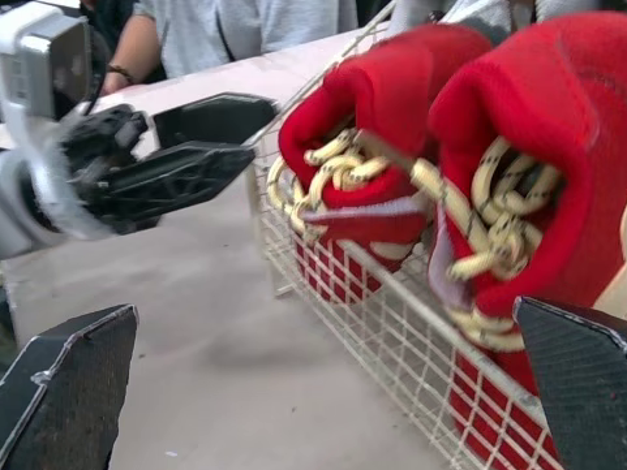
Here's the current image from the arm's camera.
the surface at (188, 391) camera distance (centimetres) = 27.8
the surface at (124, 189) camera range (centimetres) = 24.4
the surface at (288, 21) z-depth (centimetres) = 81.3
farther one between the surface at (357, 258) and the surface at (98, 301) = surface at (98, 301)
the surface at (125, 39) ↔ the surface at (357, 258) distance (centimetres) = 92.2
